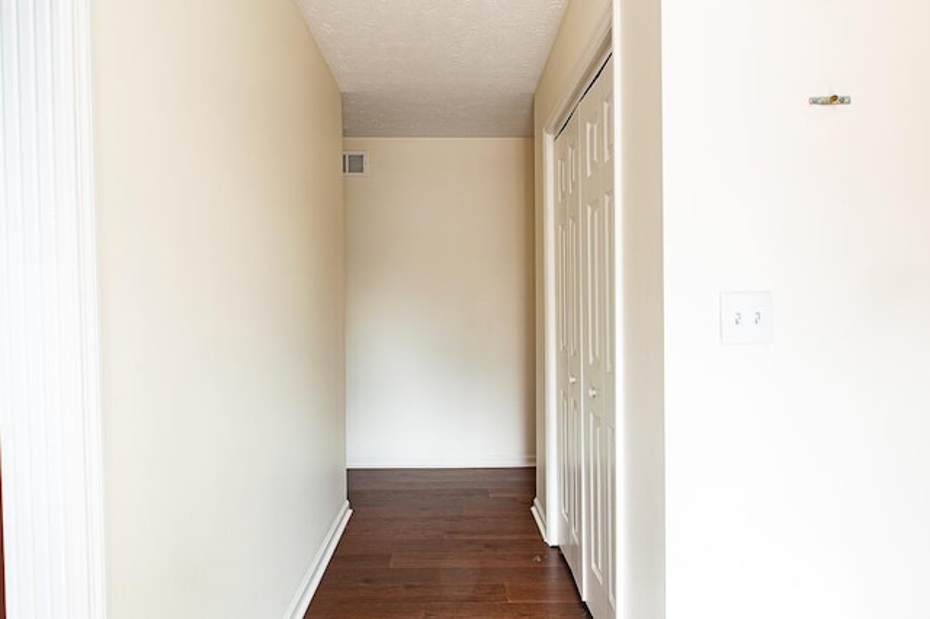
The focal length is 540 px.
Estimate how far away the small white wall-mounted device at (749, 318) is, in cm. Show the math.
Edges: (746, 291), (746, 345)
Physical size ≈ 12.9 cm
Size in pixels = 345 - 291 = 54 px
Depth = focal length * physical size / size in pixels = 540 * 12.9 / 54 = 129.0 cm
